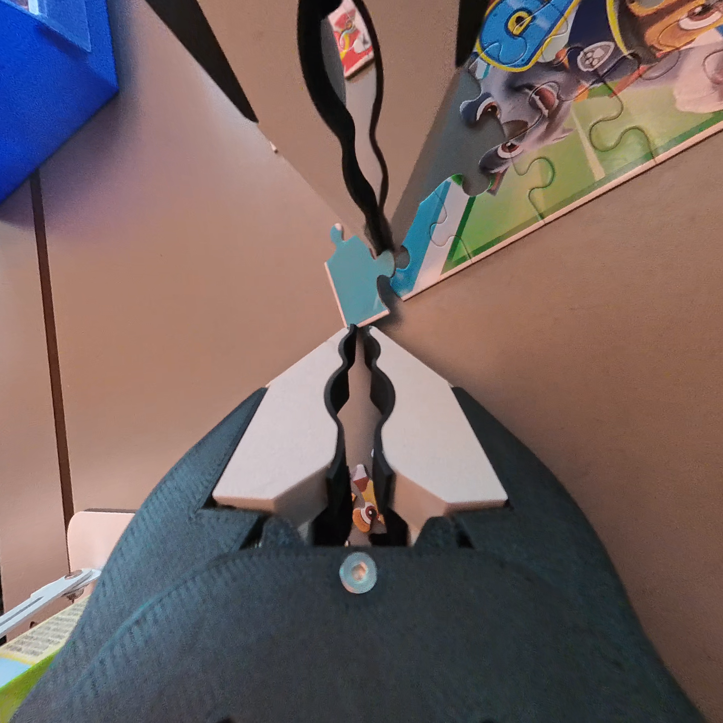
The partly assembled cardboard jigsaw puzzle at (586,129) lies at roughly 11.5 centimeters from the camera.
The distance between the lens and the blue box at (43,78) is 21.1 centimeters.
From the lens, point (117,217) is about 24.0 centimeters away.
The z-distance from the camera to point (313,404) is 8.9 centimeters.
